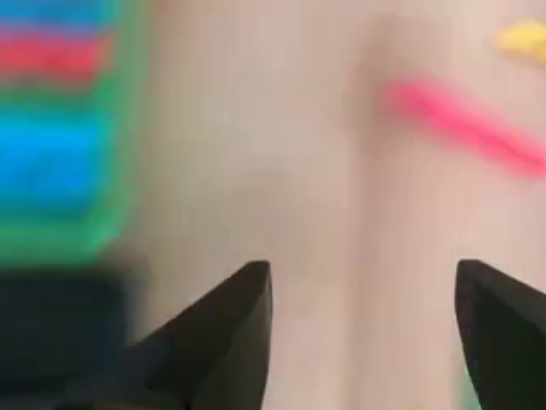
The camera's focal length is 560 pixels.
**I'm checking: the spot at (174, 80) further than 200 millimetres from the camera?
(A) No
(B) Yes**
B

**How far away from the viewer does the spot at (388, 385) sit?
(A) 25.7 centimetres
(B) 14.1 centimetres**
A

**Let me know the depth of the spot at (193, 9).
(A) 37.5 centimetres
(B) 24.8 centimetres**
B

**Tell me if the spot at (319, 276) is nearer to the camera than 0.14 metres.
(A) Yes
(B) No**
B

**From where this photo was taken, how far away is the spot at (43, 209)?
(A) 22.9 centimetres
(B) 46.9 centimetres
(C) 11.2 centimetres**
A

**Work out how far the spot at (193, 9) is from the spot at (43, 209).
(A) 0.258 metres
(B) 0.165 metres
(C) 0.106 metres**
C

